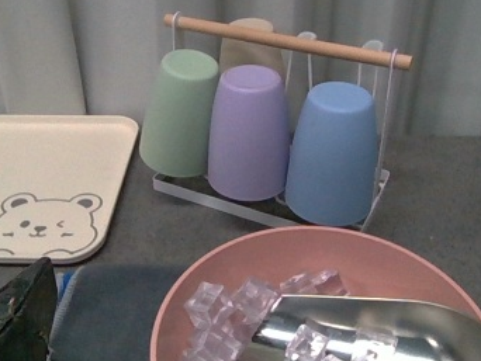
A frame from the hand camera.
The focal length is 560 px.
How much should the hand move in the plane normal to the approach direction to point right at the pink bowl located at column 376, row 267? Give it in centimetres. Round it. right 10 centimetres, down 20 centimetres
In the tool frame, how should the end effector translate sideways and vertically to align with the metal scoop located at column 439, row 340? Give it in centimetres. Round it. right 11 centimetres, down 18 centimetres
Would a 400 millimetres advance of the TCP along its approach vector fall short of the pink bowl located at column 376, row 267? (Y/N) N
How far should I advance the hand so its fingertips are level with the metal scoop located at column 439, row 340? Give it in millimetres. approx. 143 millimetres
